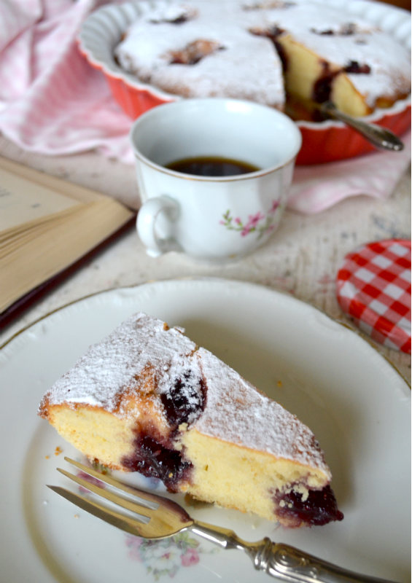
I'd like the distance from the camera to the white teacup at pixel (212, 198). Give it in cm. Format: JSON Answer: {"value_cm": 32.2}
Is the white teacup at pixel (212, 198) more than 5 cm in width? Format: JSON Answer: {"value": true}
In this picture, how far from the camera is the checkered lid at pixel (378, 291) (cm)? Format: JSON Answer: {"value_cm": 33.9}
